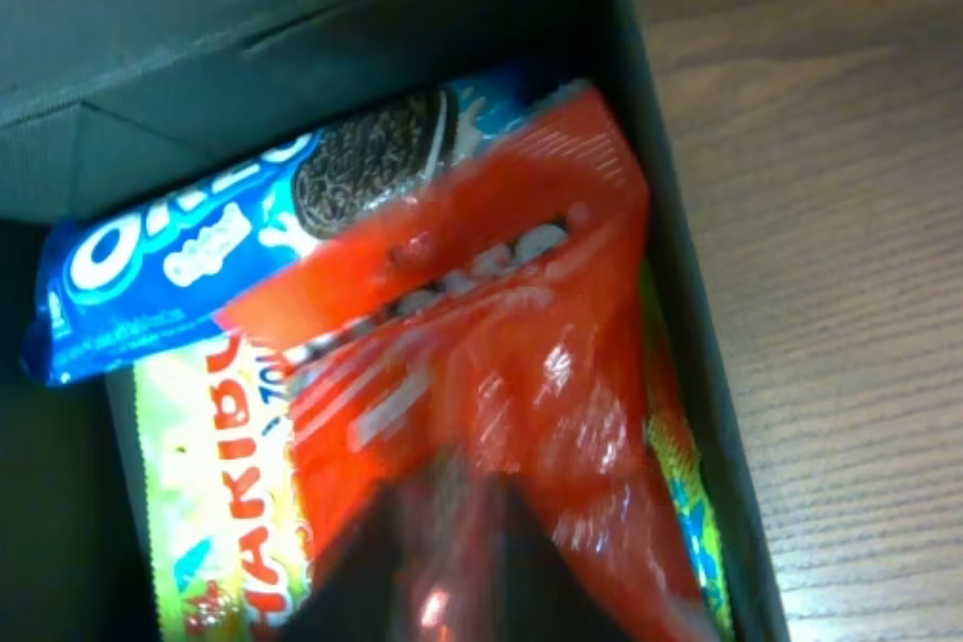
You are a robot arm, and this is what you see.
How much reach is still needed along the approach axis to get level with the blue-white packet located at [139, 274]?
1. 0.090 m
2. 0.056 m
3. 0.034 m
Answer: 1.
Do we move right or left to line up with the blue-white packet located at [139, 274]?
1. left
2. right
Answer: 1.
